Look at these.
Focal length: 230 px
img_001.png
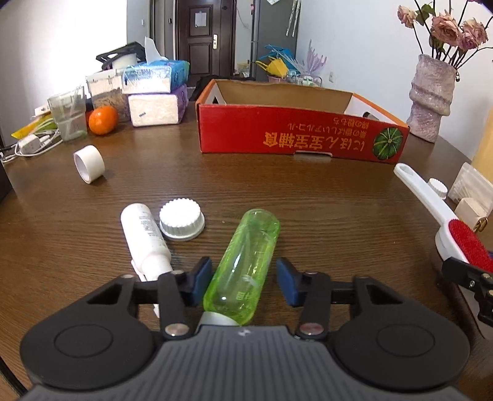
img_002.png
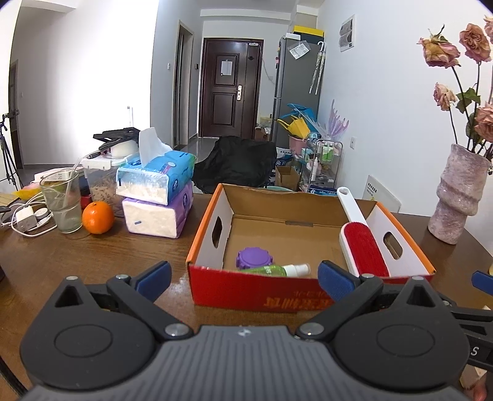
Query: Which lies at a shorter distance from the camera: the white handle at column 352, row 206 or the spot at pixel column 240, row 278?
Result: The spot at pixel column 240, row 278
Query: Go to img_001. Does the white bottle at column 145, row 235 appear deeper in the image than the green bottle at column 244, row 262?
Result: Yes
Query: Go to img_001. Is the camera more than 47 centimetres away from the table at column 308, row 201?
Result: No
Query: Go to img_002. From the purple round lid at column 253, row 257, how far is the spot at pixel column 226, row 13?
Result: 466.1 centimetres
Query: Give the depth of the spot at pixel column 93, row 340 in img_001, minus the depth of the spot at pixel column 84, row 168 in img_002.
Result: -33.0 centimetres
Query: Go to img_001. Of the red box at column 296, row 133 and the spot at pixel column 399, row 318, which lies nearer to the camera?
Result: The spot at pixel column 399, row 318
